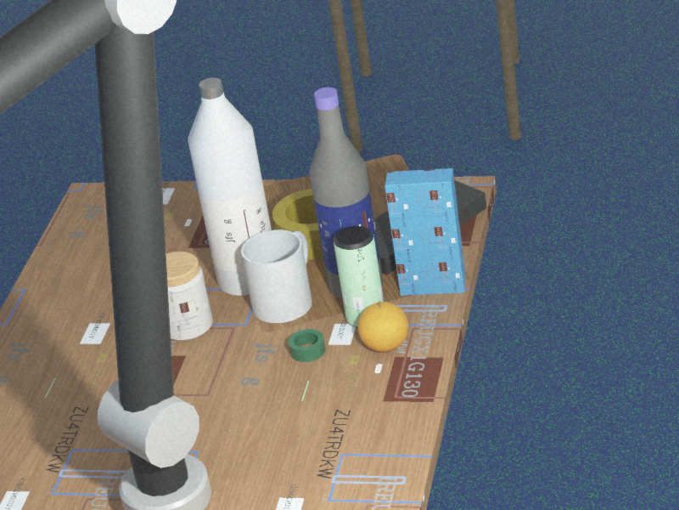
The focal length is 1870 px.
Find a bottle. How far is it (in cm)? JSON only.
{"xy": [227, 184], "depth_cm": 250.1}
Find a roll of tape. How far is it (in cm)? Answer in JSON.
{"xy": [306, 351], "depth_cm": 244.3}
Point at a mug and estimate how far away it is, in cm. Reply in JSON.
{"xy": [277, 275], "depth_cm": 249.1}
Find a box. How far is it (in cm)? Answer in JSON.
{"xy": [425, 231], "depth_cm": 248.4}
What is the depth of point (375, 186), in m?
2.792
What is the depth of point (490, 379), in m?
3.697
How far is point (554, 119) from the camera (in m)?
4.504
